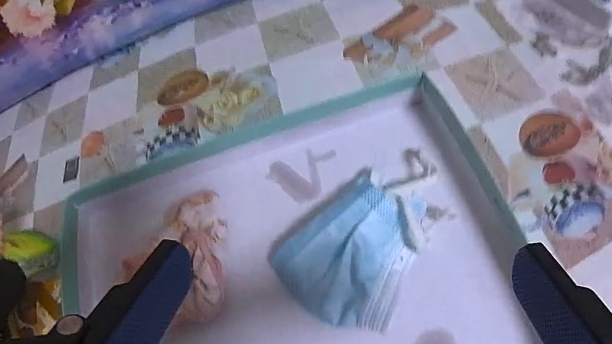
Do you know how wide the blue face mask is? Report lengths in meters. 0.067
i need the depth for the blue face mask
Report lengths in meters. 0.201
